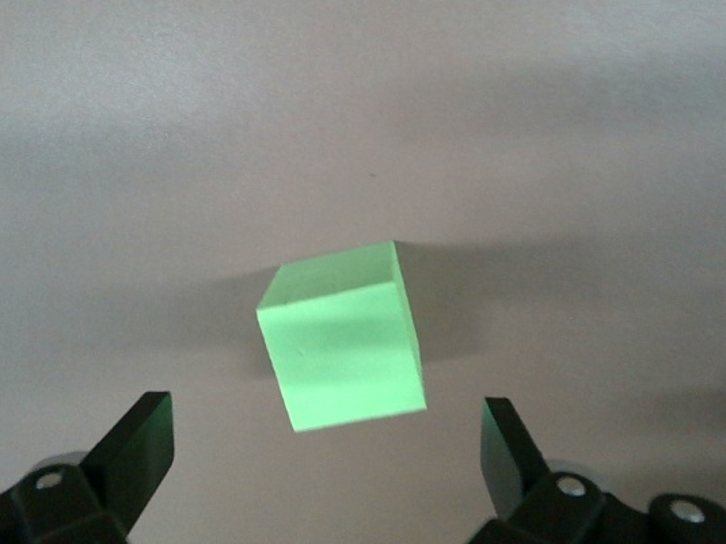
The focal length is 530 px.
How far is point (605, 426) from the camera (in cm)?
29.4
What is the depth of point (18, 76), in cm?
26.0
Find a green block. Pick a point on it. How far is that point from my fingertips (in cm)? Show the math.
Where the fingertips would meet: pixel (328, 423), depth ≈ 16.4 cm
Green block: pixel (334, 314), depth ≈ 22.0 cm
Forward = object depth - fingertip depth = 22.0 - 16.4 = 5.6 cm
Right of the fingertips ≈ -0.1 cm
Down from the fingertips ≈ -2.5 cm
Total distance = sqrt(forward^2 + right^2 + down^2) = sqrt(5.6^2 + (-0.1)^2 + (-2.5)^2) = 6.1 cm
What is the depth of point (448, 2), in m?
0.24
